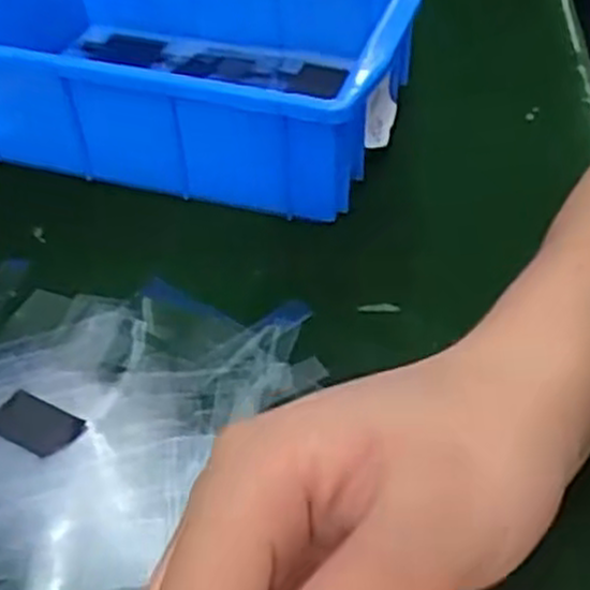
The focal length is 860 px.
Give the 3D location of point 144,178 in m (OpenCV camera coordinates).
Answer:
(-0.066, -0.051, 0.378)

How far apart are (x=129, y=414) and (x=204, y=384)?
0.094 feet

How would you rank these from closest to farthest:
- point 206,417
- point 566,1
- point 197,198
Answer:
point 206,417
point 197,198
point 566,1

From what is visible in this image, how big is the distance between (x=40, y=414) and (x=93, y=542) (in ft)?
0.180

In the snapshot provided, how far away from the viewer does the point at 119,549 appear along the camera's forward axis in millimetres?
262

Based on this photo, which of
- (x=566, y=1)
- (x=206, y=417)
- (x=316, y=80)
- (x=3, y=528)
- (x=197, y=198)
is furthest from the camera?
(x=566, y=1)

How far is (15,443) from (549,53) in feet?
1.465

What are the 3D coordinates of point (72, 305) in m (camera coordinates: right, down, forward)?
(-0.086, 0.004, 0.333)

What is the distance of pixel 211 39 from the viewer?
44.6cm

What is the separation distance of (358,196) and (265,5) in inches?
4.74

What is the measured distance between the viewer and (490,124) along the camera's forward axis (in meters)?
0.612

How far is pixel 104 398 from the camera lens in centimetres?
30.0

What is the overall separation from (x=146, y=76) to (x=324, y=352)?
0.410 feet

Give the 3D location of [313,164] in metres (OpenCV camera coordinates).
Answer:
(0.007, -0.052, 0.341)

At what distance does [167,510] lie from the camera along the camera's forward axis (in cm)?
27.1

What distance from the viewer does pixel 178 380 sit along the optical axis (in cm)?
30.8

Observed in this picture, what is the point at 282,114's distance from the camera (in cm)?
31.8

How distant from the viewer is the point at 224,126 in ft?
1.101

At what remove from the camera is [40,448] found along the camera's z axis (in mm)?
287

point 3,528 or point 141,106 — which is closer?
point 3,528

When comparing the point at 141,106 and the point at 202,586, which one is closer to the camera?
the point at 202,586

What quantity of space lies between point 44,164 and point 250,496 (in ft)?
0.914

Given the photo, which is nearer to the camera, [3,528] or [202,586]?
[202,586]
